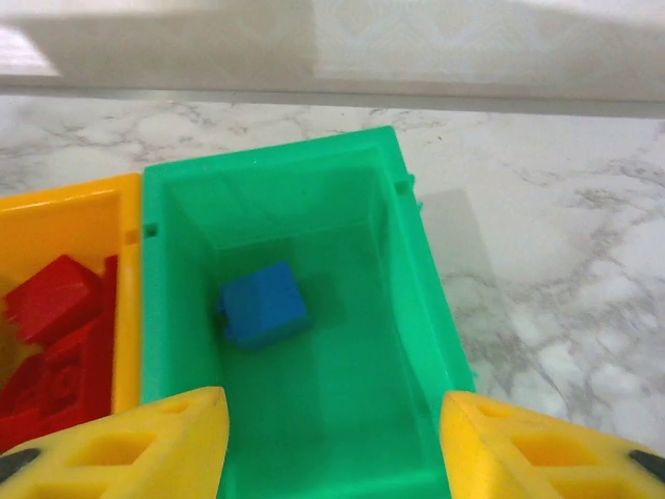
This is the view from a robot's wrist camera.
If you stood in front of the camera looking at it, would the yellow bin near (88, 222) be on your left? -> no
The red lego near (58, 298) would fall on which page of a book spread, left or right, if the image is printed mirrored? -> right
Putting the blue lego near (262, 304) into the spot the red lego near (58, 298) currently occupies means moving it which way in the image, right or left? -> left
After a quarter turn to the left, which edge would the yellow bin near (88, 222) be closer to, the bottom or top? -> bottom
